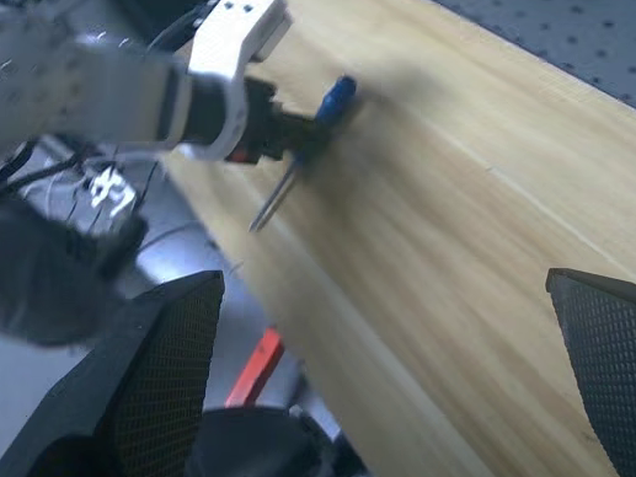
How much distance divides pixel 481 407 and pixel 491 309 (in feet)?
0.190

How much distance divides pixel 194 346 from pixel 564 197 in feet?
0.926

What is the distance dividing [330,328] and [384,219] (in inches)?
3.38

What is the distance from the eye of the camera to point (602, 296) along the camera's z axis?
0.267ft

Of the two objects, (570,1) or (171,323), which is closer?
(171,323)

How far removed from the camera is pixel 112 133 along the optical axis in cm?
27.8

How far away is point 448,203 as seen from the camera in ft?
1.073

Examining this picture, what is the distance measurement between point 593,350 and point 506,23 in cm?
36.1

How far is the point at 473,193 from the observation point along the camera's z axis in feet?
1.062

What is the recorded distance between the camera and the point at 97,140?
0.911ft

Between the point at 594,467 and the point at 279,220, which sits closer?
the point at 594,467

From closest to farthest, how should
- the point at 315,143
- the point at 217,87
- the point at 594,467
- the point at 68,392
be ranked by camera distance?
the point at 68,392, the point at 594,467, the point at 217,87, the point at 315,143

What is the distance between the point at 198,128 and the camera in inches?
12.20

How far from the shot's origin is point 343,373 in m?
0.301

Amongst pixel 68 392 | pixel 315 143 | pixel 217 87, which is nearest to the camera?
pixel 68 392

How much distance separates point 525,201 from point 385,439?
17.4 cm

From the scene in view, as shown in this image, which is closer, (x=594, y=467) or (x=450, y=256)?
(x=594, y=467)

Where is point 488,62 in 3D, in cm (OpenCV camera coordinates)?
(13.5, -14.0, 37.2)

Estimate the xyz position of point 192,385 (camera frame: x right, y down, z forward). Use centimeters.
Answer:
(-2.2, 2.6, 8.5)

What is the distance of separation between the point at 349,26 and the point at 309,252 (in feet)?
0.771

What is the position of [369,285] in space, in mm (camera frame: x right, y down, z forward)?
(35, 31, 321)

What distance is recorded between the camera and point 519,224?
302 millimetres

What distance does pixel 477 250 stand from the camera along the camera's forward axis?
0.305m
